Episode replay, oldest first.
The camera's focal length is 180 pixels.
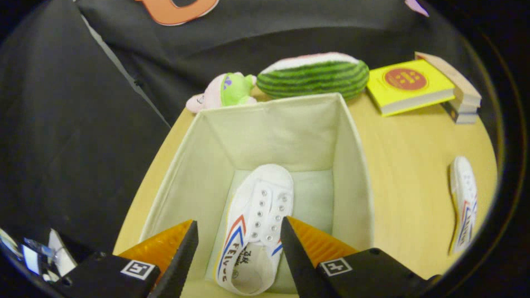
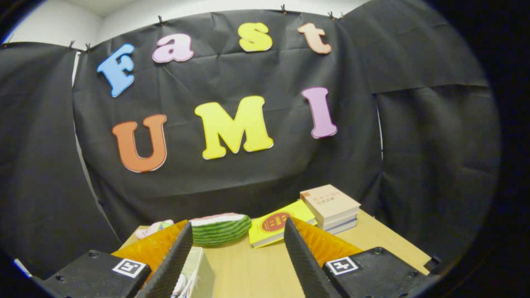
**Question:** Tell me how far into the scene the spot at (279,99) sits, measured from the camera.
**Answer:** It's 89.1 cm away.

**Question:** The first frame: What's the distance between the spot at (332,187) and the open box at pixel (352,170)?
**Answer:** Around 11.8 cm.

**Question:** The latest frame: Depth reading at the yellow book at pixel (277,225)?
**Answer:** Roughly 65.8 cm.

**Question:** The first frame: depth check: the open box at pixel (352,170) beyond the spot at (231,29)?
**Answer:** no

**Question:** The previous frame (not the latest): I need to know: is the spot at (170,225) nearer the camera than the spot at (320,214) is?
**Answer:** yes

